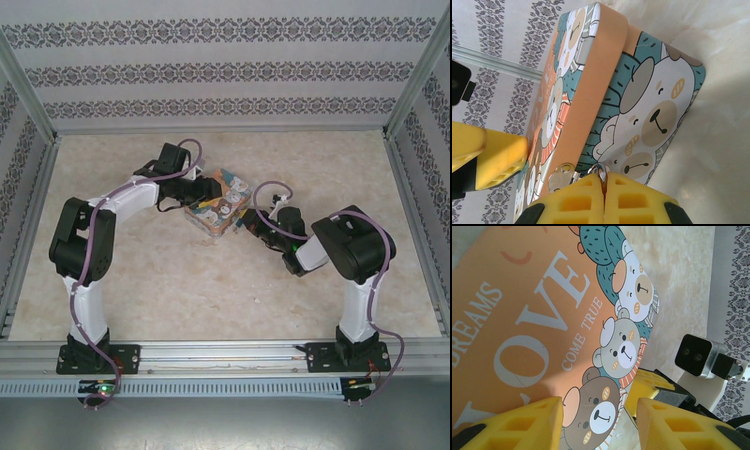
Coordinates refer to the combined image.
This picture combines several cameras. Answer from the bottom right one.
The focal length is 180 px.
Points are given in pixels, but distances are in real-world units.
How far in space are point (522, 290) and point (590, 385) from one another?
6.8cm

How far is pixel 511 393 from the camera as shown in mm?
77

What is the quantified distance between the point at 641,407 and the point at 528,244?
0.282 ft

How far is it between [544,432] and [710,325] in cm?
66.2

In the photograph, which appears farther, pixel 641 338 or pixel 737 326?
pixel 737 326

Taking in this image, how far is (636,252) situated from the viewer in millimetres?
250

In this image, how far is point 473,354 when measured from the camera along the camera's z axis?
6.5cm

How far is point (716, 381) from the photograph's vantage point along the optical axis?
19.3cm

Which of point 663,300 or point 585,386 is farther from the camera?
point 663,300

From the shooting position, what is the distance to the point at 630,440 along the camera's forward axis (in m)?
0.304

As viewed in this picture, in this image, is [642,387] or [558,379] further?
[642,387]

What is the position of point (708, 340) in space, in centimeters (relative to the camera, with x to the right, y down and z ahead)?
(11.7, 0.2, 19.3)

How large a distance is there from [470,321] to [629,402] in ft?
0.458

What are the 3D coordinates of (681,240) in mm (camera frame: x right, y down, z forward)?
(160, -190, 348)

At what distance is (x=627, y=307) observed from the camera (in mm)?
130

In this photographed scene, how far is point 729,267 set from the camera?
1.757ft

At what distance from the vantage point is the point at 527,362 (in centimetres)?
8.0
